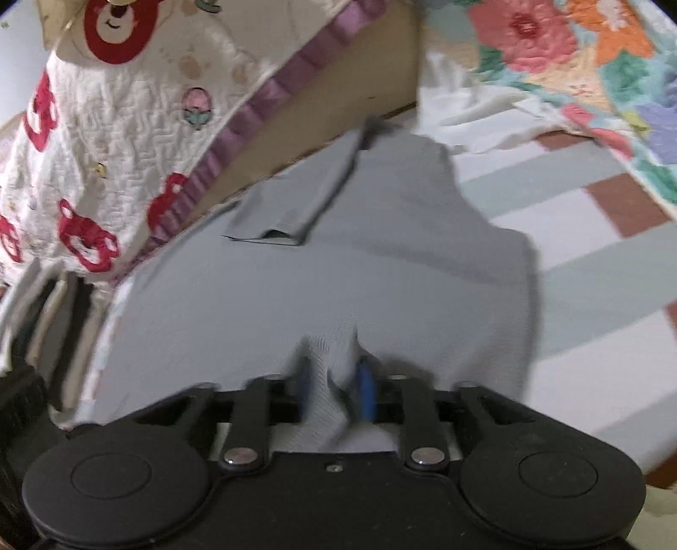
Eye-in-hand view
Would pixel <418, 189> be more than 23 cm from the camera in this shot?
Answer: yes
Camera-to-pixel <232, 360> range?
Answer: 29.5 cm
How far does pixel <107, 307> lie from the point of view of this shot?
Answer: 66.2 cm
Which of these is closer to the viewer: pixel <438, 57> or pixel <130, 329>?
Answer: pixel <438, 57>
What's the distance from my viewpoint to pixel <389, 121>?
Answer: 45.6 cm
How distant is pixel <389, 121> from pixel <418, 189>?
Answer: 20.6 cm
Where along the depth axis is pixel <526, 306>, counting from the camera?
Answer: 18.8 cm
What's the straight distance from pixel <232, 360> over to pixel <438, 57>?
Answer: 47.6 cm
